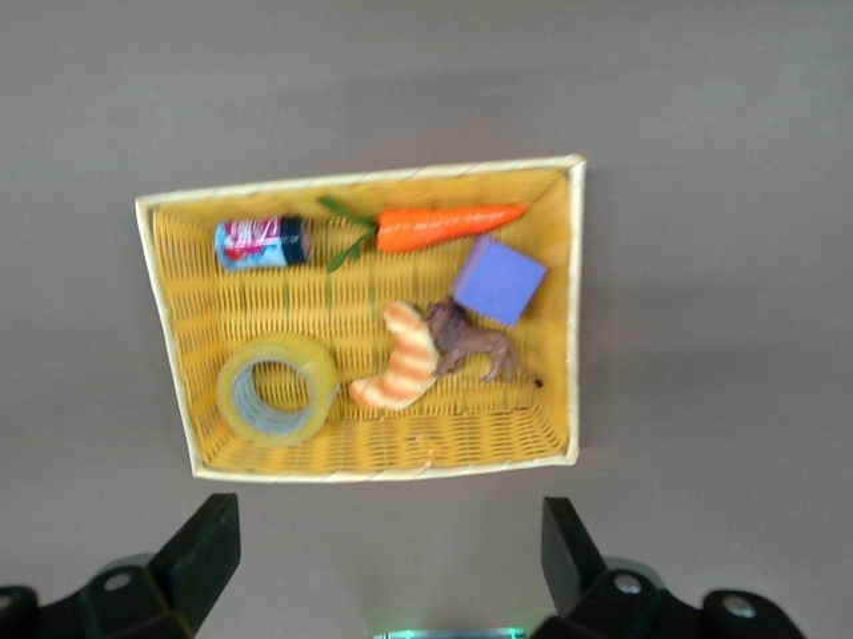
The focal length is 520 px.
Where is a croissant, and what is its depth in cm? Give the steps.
Position in the image: (392, 389)
Endpoints: (381, 408), (422, 318)
Size in the image = sqrt((422 - 381)^2 + (408 - 318)^2) = 99 px
Actual size: about 10.1 cm
Depth = focal length * actual size / size in the image = 520 * 10.1 / 99 = 53.1 cm
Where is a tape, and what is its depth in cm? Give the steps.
Position in the image: (259, 422)
Endpoints: (217, 390), (337, 390)
Size in the image = 337 - 217 = 120 px
Actual size: about 11.6 cm
Depth = focal length * actual size / size in the image = 520 * 11.6 / 120 = 50.3 cm
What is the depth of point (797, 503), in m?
0.577
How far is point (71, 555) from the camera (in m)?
0.602
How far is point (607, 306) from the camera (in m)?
0.524
